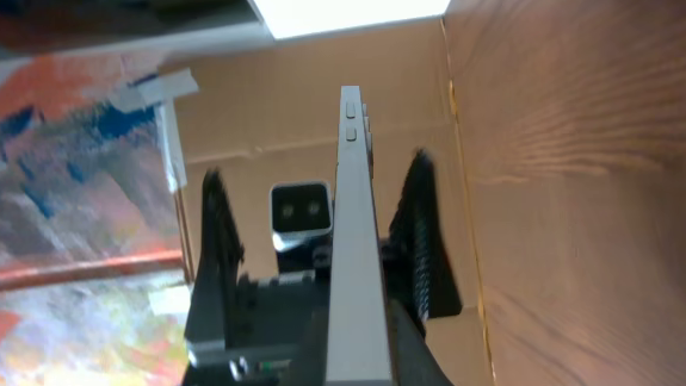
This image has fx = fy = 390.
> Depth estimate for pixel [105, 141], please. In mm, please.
approx. 834 mm
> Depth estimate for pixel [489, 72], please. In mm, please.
approx. 567 mm
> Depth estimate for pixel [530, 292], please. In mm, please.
approx. 537 mm
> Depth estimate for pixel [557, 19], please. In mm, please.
approx. 372 mm
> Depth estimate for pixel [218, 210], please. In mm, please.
approx. 188 mm
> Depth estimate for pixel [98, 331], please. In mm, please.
approx. 844 mm
